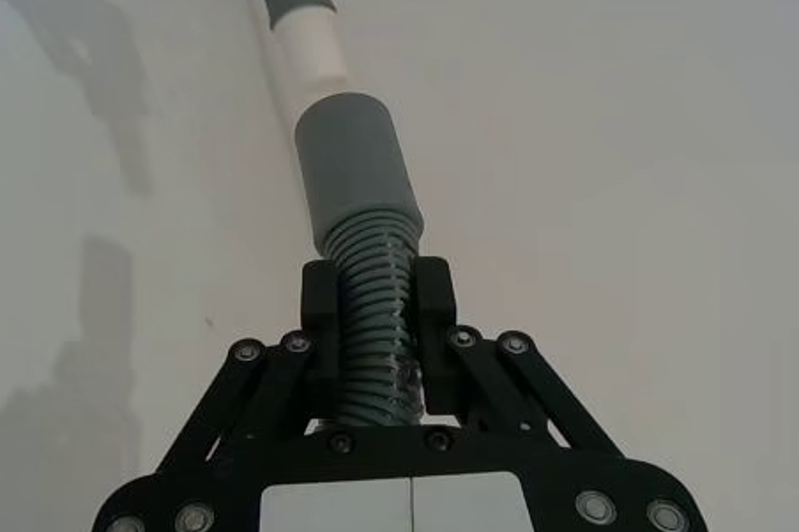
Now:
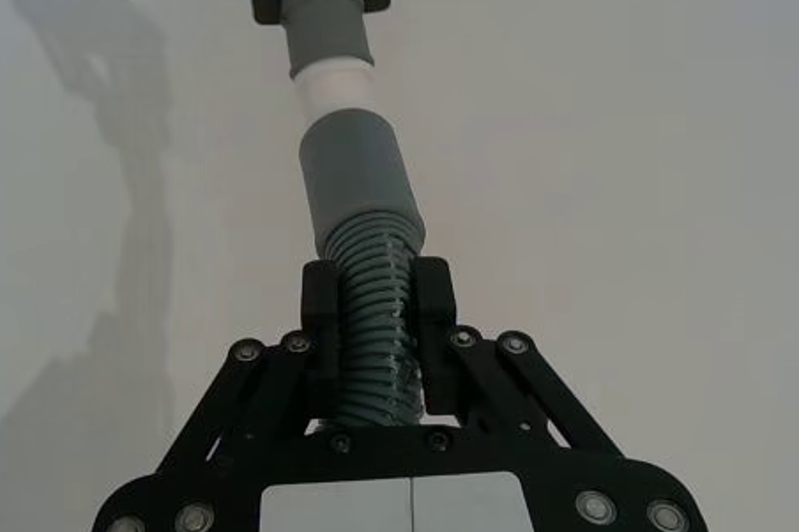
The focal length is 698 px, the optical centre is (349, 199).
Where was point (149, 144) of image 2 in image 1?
[130, 117]
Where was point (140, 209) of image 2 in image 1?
[128, 172]
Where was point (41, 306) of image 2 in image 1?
[56, 252]
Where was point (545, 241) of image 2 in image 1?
[481, 195]
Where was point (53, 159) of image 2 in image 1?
[52, 129]
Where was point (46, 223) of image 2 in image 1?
[53, 183]
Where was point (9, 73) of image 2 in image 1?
[8, 55]
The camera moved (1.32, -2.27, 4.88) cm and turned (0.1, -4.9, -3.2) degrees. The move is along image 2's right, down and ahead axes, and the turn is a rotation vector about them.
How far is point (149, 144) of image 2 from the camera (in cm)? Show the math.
In image 1: (130, 117)
Lens distortion: small
Corrected for the turn = (130, 117) rotated by (-0.1, 4.9, 3.2) degrees = (199, 110)
Shift in x = 199 - 149 = 50 px
Pixels from centre = 199 - 349 = -150 px
Depth = (focal length * move right - pixels from centre * move ahead) / shift = (698 * 1.32 - (-150) * 4.88) / 50 = (921.36 - (-732)) / 50 = 1653.36 / 50 = 33.1 cm
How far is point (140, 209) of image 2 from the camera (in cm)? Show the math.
In image 1: (128, 172)
Lens distortion: small
Corrected for the turn = (128, 172) rotated by (-0.1, 4.9, 3.2) degrees = (194, 163)
Shift in x = 194 - 140 = 54 px
Pixels from centre = 194 - 349 = -155 px
Depth = (focal length * move right - pixels from centre * move ahead) / shift = (698 * 1.32 - (-155) * 4.88) / 54 = (921.36 - (-756.4)) / 54 = 1677.76 / 54 = 31.1 cm
